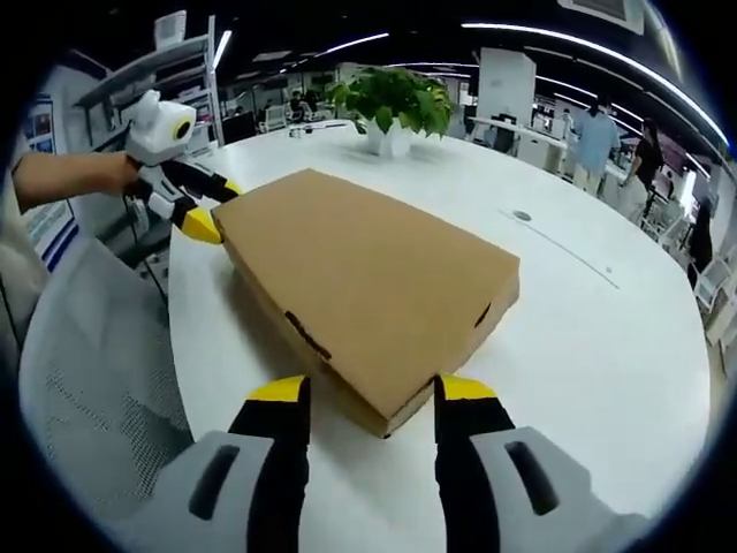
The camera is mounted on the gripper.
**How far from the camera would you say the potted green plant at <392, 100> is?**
Depth: 52.8 centimeters.

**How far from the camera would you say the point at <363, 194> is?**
Depth: 24.3 centimeters.

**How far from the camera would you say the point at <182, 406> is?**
Depth: 16.1 centimeters.

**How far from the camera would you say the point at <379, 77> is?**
Depth: 48.1 centimeters.

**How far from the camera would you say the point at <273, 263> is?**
Depth: 16.5 centimeters.

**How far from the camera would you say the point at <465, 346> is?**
Depth: 12.1 centimeters.

